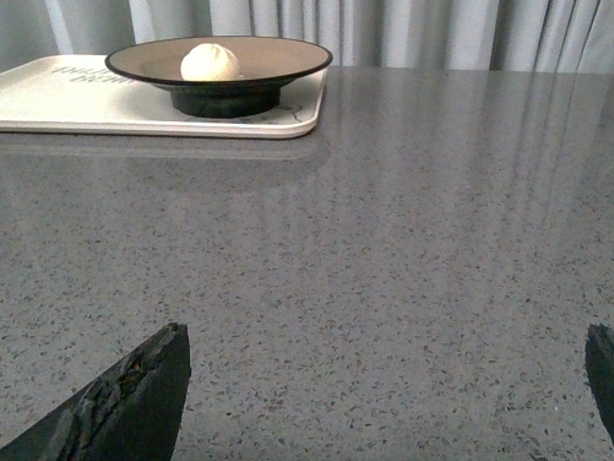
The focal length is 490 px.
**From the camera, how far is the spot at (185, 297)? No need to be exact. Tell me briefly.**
The depth is 25 cm.

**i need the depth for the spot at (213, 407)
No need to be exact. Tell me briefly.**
Estimated at 19 cm.

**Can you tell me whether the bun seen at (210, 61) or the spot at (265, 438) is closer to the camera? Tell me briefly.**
I'd say the spot at (265, 438).

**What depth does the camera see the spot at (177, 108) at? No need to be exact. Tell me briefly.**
Depth: 51 cm.

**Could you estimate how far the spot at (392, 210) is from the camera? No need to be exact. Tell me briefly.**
Roughly 33 cm.

